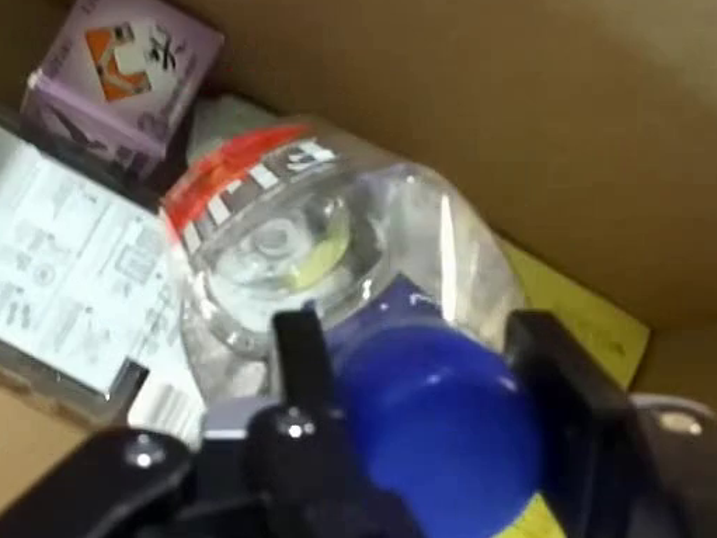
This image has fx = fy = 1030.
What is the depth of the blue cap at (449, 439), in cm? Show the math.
Physical size ≈ 3.5 cm
Edge pixels: (393, 326), (497, 533)
Size in the image = √((497 − 393)² + (533 − 326)²) = 232 px
Distance = focal length × physical size ÷ size in the image = 1030 × 3.5 ÷ 232 = 15.5 cm
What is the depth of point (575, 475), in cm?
13.9
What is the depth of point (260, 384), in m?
0.19
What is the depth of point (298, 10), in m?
0.39
